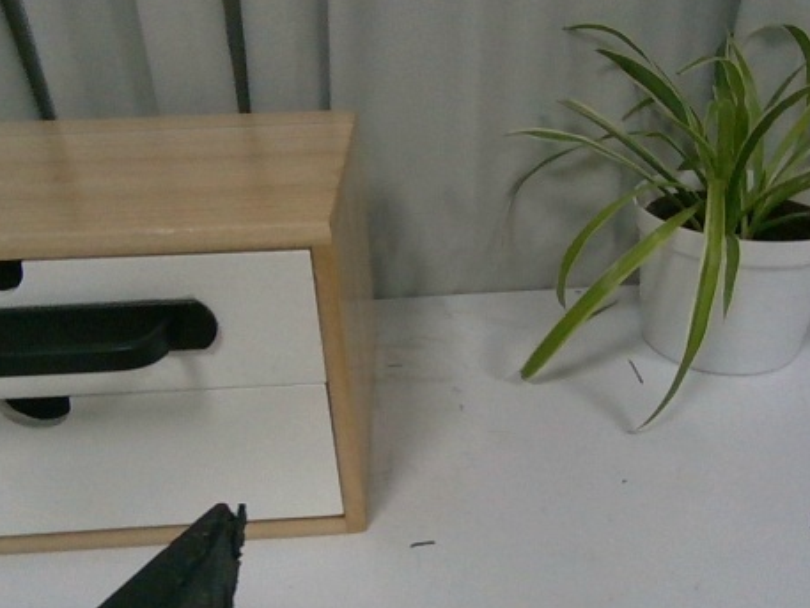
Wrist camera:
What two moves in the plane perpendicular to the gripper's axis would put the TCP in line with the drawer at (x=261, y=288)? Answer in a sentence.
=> It's 102 mm left and 83 mm down.
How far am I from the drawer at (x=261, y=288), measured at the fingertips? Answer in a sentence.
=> Distance is 281 mm.
